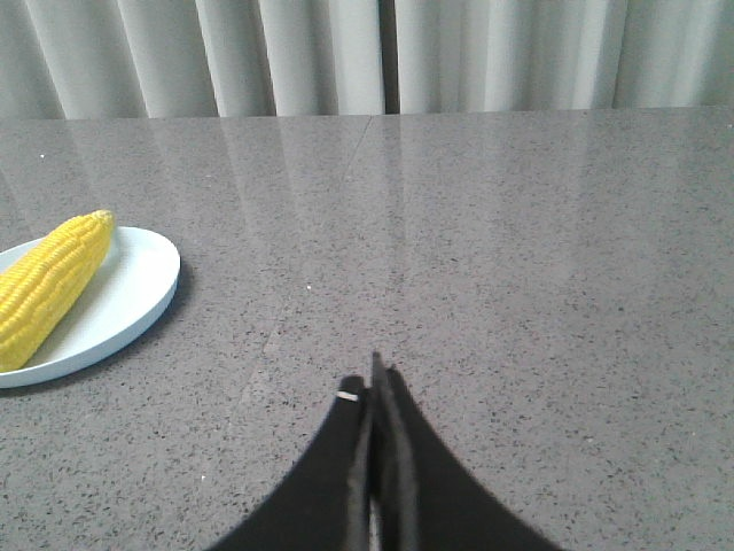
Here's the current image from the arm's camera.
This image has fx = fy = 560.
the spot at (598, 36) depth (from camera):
678 millimetres.
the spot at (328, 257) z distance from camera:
468 millimetres.
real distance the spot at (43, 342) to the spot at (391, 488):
394 millimetres.
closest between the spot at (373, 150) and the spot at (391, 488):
The spot at (391, 488).
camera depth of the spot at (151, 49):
776 millimetres.
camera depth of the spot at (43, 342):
396 millimetres.
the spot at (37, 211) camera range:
588 millimetres.
